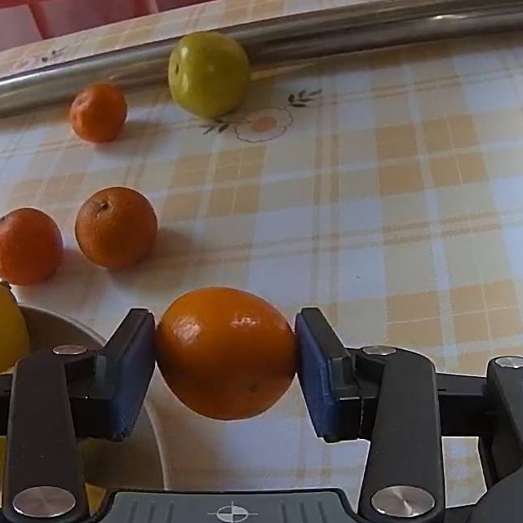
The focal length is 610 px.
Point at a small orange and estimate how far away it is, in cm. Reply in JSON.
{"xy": [24, 245], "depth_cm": 27.0}
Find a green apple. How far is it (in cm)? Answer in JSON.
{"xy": [210, 64], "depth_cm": 32.2}
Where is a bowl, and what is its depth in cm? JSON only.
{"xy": [119, 466], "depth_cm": 18.2}
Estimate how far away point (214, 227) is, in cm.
27.9
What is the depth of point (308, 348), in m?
0.117
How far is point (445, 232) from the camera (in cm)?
23.5
